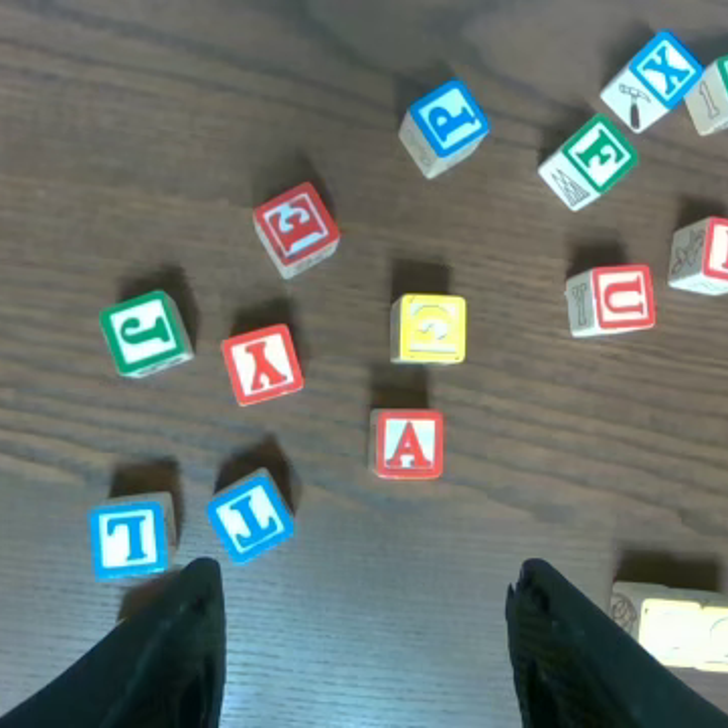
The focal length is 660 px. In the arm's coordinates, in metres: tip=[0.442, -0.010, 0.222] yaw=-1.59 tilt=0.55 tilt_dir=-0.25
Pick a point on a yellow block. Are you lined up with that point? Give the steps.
Yellow block: pixel (431, 314)
Spot straight below the gripper: (294, 470)
Error right in the picture ~ 0.060 m
Error up in the picture ~ 0.073 m
Picture right, in the arm's axes = (cos(yaw), sin(yaw)) = (cos(-1.59), sin(-1.59)) = (-0.019, -1.000)
Picture up, in the arm's axes = (-sin(yaw), cos(yaw)) = (1.000, -0.019)
Move = error right * picture right + error up * picture up = 0.060 * (-0.019, -1.000) + 0.073 * (1.000, -0.019) = (0.072, -0.061) m
New position = tip + move = (0.442, -0.010) + (0.072, -0.061) = (0.514, -0.071) m
Length of the move = sqrt(0.072**2 + (-0.061)**2) = 0.094 m
Lined up (within 0.02 m)? 0.094 >= 0.02, so no
